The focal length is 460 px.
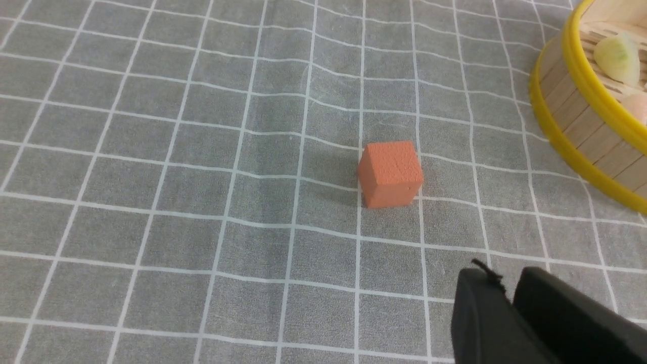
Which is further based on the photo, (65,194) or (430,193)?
(430,193)

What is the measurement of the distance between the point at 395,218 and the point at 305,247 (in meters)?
0.07

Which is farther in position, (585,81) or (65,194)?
(585,81)

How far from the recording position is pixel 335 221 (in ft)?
1.08

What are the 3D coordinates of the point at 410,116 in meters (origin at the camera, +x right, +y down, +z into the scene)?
(0.072, -0.061, 0.389)

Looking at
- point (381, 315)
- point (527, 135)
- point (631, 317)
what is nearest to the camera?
point (381, 315)

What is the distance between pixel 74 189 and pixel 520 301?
0.30 metres

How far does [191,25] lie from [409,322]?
1.011 ft

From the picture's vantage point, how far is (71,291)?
10.87 inches

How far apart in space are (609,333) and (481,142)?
320 mm

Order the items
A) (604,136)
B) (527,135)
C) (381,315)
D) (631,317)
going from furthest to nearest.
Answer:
(527,135) > (604,136) > (631,317) > (381,315)

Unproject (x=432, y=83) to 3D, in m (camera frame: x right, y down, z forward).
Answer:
(0.096, -0.094, 0.414)

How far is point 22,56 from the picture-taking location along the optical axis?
1.174ft

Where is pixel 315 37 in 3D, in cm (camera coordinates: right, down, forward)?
(-1.0, -13.8, 41.8)

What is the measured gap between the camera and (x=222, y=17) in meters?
0.42

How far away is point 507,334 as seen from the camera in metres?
0.09

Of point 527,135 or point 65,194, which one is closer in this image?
point 65,194

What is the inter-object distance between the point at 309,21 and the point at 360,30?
0.164 ft

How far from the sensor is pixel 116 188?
31.5cm

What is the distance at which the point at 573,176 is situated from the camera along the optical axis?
1.277ft

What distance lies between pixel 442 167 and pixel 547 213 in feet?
0.30

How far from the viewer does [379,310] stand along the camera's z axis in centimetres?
30.3

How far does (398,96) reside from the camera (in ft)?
1.31
